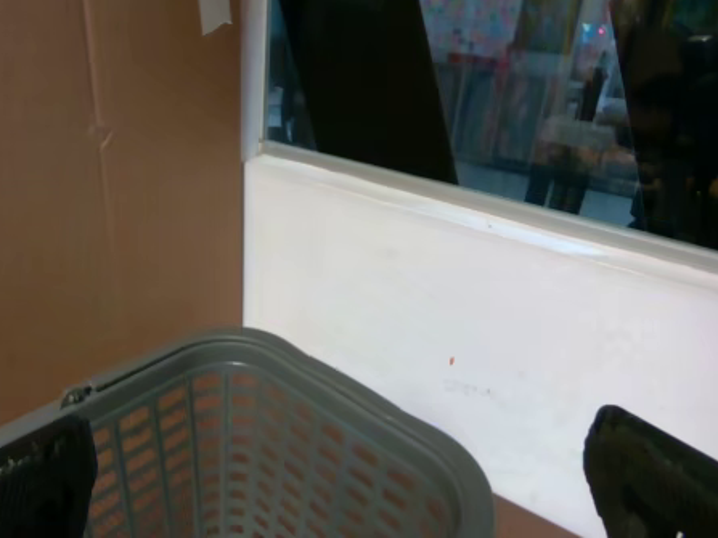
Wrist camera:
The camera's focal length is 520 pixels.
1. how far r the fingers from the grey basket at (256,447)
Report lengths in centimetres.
44.7
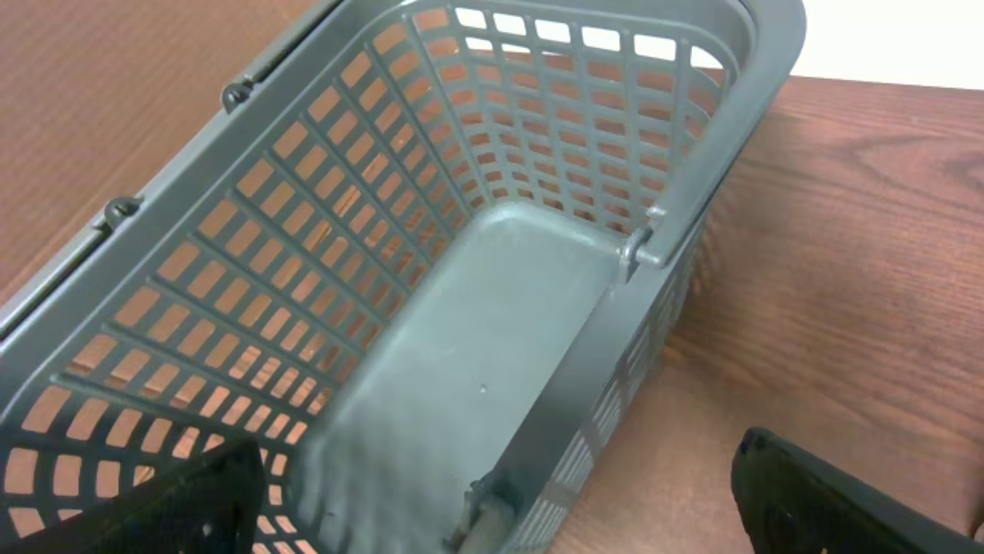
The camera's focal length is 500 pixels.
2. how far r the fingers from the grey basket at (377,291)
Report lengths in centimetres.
38.7
